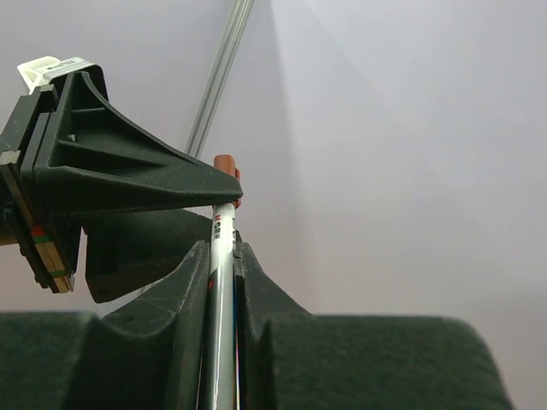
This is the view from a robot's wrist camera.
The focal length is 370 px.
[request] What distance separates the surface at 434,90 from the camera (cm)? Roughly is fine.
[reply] approximately 67 centimeters
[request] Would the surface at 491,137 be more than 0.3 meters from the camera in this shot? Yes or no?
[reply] yes
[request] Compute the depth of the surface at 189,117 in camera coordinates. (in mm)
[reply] approximately 844 millimeters
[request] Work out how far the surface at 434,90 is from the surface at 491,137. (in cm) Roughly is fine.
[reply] approximately 12 centimeters
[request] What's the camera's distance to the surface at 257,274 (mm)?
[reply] approximately 106 millimeters
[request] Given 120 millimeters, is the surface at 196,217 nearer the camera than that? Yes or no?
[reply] no
